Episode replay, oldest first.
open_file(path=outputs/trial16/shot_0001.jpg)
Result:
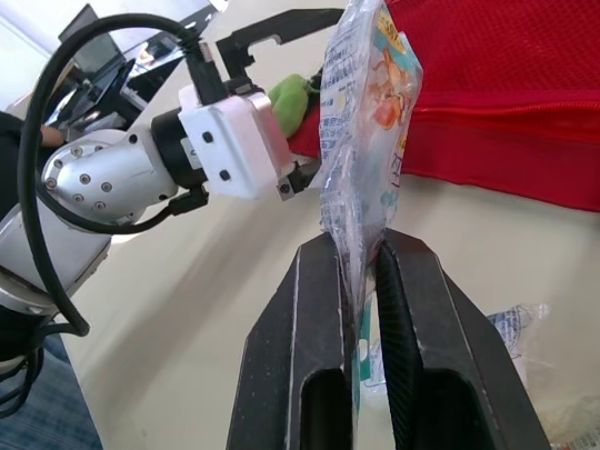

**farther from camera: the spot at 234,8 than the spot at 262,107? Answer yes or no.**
yes

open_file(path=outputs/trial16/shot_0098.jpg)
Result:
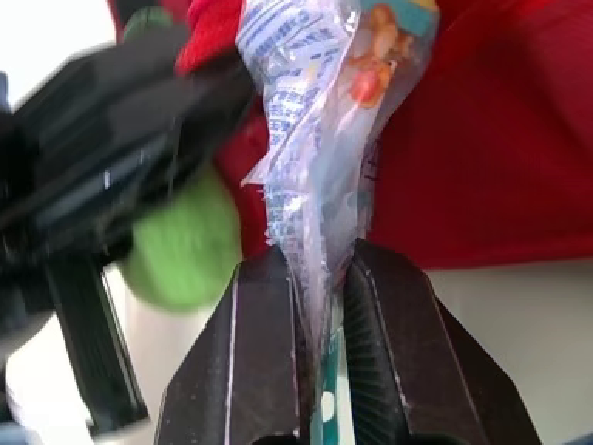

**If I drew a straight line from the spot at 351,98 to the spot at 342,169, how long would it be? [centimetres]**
approximately 1.0 centimeters

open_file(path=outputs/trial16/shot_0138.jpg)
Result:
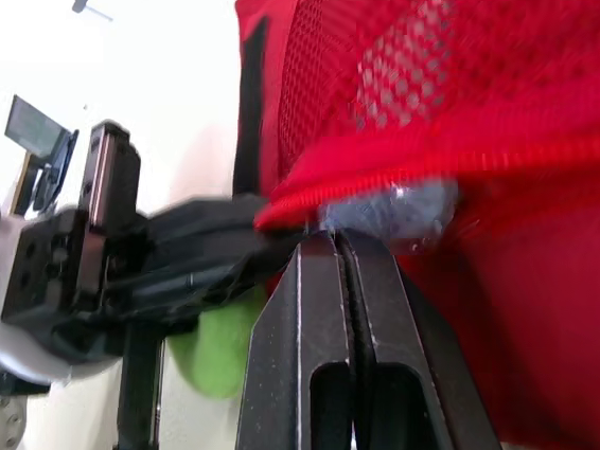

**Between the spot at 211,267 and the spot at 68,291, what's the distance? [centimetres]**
approximately 4.6 centimeters

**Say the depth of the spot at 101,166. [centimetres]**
approximately 14.0 centimeters

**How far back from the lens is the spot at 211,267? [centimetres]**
approximately 11.2 centimeters

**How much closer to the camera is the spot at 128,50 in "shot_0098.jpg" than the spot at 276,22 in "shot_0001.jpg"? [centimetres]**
13.7 centimeters

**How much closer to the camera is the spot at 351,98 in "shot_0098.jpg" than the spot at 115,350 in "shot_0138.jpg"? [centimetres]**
6.3 centimeters

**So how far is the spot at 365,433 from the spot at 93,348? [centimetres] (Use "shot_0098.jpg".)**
approximately 8.9 centimeters

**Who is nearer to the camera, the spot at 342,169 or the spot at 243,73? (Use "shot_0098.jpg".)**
the spot at 342,169

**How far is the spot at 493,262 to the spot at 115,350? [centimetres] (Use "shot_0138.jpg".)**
approximately 12.5 centimeters

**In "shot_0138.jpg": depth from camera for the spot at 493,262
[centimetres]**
approximately 8.6 centimeters

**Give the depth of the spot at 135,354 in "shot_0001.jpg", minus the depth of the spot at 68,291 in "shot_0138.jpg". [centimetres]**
21.8 centimeters

